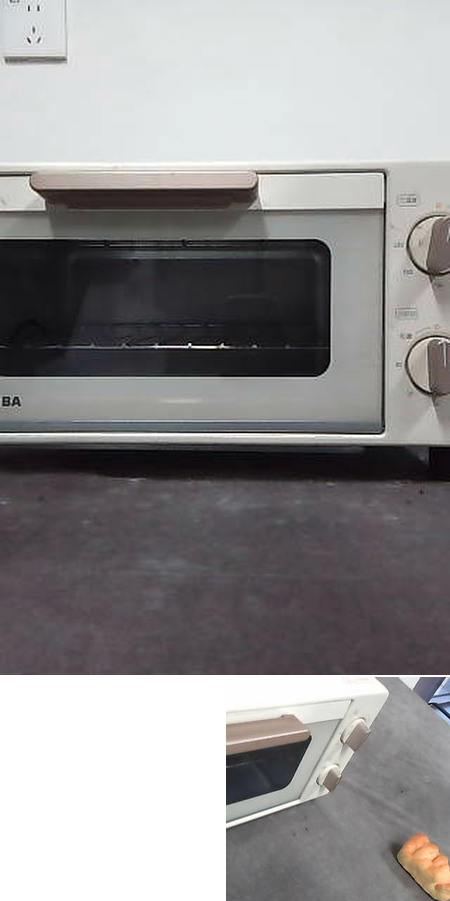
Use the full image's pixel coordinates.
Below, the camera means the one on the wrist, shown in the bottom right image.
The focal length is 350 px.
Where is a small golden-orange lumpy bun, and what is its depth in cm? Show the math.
Pixel: (431, 866)
Edge pixels: (417, 883), (445, 856)
Span in the image = √((445 - 417)² + (883 - 856)²) = 39 px
True span ≈ 5.9 cm
Depth = focal length · true span / span in the image = 350 · 5.9 / 39 = 52.9 cm
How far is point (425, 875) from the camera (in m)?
0.515
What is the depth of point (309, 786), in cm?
48.6
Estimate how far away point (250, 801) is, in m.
0.435
